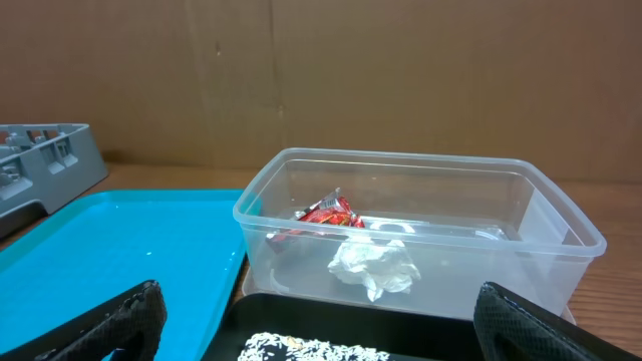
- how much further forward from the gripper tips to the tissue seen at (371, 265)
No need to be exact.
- Along the tool axis, the tissue seen at (371, 265) sits beyond the tool tip by 0.17 metres.
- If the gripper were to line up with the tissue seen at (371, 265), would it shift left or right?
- To grasp the tissue seen at (371, 265), the jaws have to slide right.
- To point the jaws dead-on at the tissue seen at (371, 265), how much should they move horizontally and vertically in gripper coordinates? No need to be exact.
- The in-plane displacement from the gripper axis to the tissue seen at (371, 265) amounts to 0.05 metres to the right and 0.12 metres down.
